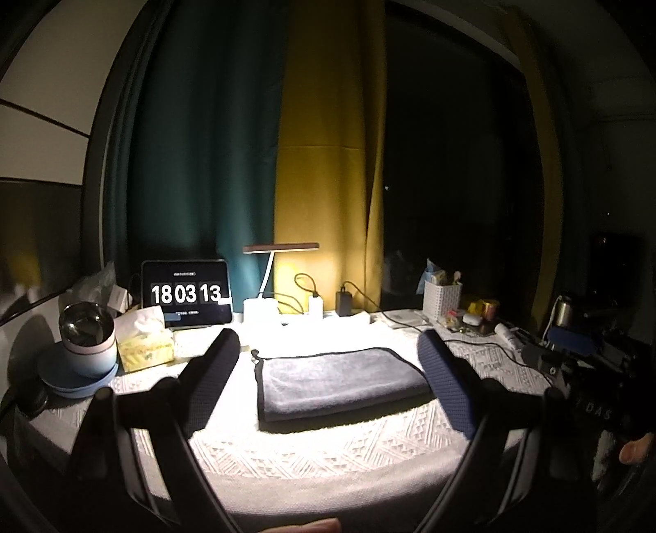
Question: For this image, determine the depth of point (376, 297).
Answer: 31.0 in

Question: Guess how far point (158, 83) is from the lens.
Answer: 18.6 in

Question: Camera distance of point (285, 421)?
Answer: 12.7 in

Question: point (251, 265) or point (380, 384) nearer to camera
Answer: Point (380, 384)

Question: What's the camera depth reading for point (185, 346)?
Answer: 17.0 in

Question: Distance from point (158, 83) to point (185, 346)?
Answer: 29.1 in

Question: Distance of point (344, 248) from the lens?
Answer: 28.3 in

